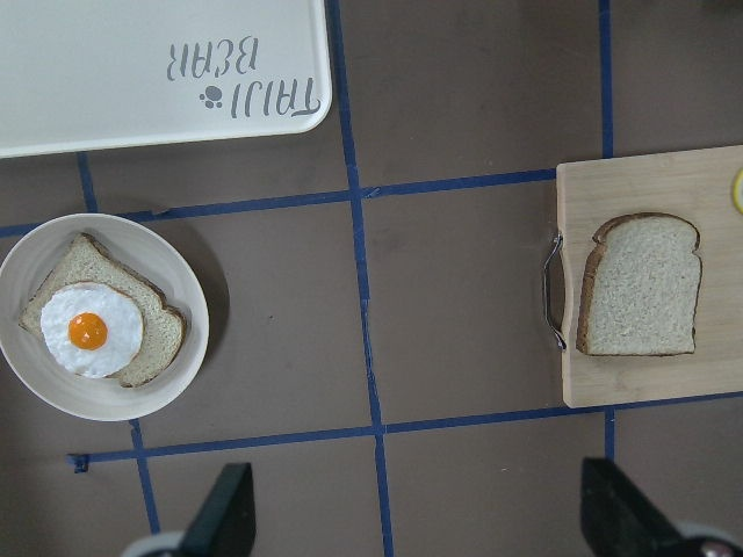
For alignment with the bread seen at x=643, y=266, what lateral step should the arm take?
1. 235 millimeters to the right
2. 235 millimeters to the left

1.

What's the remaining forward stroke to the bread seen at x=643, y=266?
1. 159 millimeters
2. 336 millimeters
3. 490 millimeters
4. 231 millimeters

2.

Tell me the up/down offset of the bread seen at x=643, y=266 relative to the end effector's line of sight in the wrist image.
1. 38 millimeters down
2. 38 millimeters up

2.

